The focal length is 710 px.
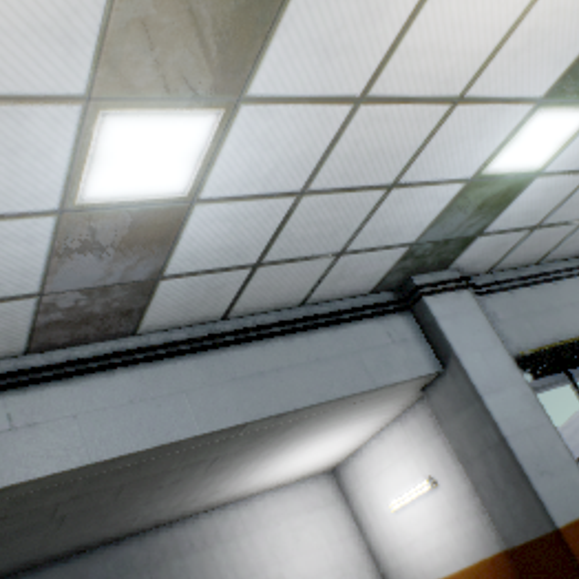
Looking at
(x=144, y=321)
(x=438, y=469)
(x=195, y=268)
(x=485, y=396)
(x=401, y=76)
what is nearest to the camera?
(x=401, y=76)

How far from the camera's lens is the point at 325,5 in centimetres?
375

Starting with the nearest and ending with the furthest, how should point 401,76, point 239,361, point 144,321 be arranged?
1. point 401,76
2. point 144,321
3. point 239,361

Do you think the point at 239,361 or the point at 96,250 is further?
the point at 239,361

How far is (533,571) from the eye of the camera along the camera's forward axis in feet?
21.9

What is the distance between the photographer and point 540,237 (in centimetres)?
817

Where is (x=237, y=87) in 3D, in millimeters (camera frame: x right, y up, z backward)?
(-300, 1118, -3976)

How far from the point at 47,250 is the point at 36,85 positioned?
4.53 feet

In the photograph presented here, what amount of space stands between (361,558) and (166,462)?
4.10 meters

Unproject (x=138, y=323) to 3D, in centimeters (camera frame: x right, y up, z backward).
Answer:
(-128, -30, -584)

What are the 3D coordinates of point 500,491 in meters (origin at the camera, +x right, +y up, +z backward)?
(2.01, -1.96, -6.87)

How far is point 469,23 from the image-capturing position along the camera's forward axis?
14.4ft

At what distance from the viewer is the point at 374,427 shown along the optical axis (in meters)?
8.32

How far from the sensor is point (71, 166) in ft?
12.9

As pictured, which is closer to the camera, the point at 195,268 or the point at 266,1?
the point at 266,1

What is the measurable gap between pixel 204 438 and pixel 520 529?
3176 mm

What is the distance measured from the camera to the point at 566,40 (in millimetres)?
5012

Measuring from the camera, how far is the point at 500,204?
22.7ft

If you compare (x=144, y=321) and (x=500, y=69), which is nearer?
(x=500, y=69)

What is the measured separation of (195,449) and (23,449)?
1525mm

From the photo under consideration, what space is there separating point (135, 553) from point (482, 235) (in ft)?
17.0

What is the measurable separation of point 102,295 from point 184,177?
1295 millimetres

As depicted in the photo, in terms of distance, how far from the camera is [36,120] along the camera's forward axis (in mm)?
3534
